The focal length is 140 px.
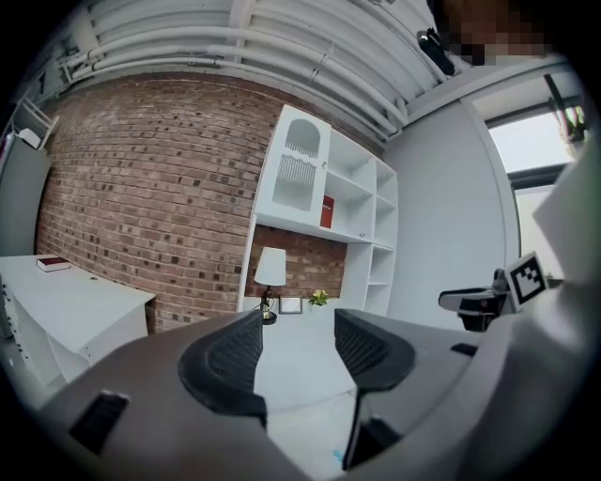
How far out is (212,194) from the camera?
29.95 inches

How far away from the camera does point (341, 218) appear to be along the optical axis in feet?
3.379

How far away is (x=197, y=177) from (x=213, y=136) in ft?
1.039

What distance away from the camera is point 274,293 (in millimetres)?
893

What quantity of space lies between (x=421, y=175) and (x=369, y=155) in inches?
27.18

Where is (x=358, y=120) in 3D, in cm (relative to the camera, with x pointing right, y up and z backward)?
(67.9, 137.7, -128.1)

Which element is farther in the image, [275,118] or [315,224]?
[275,118]

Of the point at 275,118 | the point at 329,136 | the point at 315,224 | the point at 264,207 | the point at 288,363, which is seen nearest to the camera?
the point at 288,363

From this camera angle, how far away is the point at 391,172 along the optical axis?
99.3cm

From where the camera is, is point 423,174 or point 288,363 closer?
point 288,363

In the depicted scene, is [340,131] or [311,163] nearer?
[311,163]

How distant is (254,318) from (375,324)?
0.072 m

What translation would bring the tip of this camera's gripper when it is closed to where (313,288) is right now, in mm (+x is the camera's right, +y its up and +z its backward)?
(94, -306, -895)

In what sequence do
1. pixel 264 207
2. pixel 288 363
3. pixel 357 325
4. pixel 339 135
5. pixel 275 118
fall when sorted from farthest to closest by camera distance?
1. pixel 275 118
2. pixel 339 135
3. pixel 264 207
4. pixel 288 363
5. pixel 357 325

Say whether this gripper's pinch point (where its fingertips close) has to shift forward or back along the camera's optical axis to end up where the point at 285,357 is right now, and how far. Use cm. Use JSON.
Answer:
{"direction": "forward", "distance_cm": 30.9}

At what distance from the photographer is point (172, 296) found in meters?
0.646

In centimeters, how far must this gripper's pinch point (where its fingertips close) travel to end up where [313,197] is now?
59.7

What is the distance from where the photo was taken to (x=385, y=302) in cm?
92.0

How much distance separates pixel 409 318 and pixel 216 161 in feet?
5.928

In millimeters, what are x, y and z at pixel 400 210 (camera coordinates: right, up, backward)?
(1023, 294, -1244)

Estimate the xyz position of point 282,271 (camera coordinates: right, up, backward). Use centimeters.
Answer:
(-8.3, -15.6, -67.8)

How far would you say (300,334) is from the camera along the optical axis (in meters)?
0.589

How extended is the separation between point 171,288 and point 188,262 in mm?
200

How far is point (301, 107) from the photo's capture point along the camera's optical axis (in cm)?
102.3

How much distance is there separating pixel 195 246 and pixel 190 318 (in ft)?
1.470

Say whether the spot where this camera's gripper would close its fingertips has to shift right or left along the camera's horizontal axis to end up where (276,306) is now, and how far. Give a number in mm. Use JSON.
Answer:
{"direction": "left", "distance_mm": 144}

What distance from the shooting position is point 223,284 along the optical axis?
2.541ft
